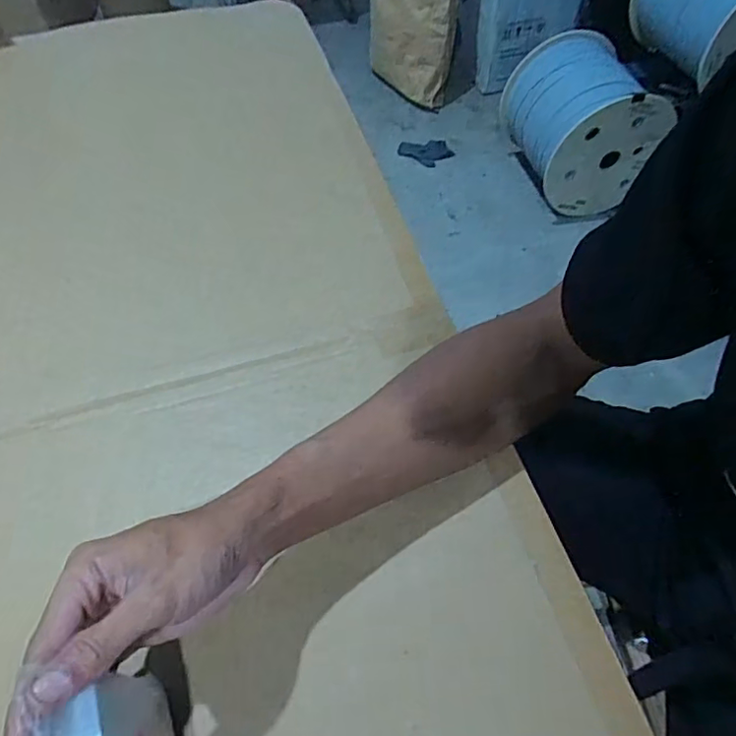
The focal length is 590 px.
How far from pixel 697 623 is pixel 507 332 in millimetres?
256

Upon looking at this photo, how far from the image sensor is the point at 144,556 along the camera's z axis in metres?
0.297

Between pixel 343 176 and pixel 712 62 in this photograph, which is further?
pixel 712 62

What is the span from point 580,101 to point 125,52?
1.098 m

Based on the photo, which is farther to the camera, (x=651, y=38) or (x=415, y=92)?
(x=415, y=92)

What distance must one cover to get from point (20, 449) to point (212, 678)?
238mm

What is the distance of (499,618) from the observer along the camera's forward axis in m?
0.374

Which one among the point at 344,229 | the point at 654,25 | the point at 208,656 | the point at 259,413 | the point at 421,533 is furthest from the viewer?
the point at 654,25

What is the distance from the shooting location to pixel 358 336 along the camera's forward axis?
0.506 m

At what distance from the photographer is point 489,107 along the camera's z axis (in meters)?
1.869

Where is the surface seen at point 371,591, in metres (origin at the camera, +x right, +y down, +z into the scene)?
(0.002, 0.147, 0.385)

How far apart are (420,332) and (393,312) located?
0.105 ft

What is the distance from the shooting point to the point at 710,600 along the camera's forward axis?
16.63 inches

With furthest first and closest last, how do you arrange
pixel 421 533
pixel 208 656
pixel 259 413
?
pixel 259 413
pixel 421 533
pixel 208 656

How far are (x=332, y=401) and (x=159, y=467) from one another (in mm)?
141

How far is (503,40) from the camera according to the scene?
1845mm

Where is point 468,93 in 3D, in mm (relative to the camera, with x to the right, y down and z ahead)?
(327, -889, 1903)

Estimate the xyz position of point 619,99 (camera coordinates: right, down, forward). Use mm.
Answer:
(585, -624, 1366)

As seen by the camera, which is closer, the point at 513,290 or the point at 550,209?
the point at 513,290

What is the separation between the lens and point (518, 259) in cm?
151.2

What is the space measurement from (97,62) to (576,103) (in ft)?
3.690

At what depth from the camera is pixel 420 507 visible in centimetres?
42.0

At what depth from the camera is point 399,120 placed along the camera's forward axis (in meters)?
1.859
